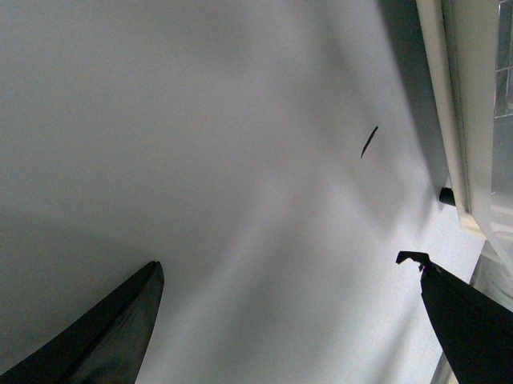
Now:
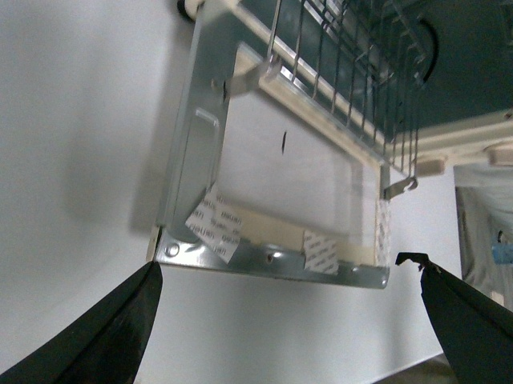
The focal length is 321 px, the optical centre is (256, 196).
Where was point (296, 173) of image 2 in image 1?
[364, 191]
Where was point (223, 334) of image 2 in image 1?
out of view
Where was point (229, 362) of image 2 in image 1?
out of view
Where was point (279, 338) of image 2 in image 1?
out of view
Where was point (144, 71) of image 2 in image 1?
out of view
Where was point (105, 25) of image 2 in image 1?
out of view
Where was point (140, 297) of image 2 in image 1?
on the gripper
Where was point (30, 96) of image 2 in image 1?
out of view
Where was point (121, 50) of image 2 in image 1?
out of view
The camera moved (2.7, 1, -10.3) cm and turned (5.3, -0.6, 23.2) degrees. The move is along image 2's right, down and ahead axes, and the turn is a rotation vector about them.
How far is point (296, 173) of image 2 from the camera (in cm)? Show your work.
In image 1: (364, 191)
Lens distortion: small
Without the rotation = (364, 191) rotated by (-5.3, 0.6, -23.2) degrees = (362, 177)
Shift in x = 362 − 296 = 66 px
Pixels from centre = 362 − 256 = 106 px
Depth = (focal length × move right − pixels from centre × move ahead) ÷ shift = (321 × 2.7 − 106 × (-10.3)) ÷ 66 = (866.7 − (-1091.8)) ÷ 66 = 1958.5 ÷ 66 = 29.7 cm
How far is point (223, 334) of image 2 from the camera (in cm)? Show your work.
In image 1: out of view, so can't triangulate
Depth by eye ≈ 21.5 cm
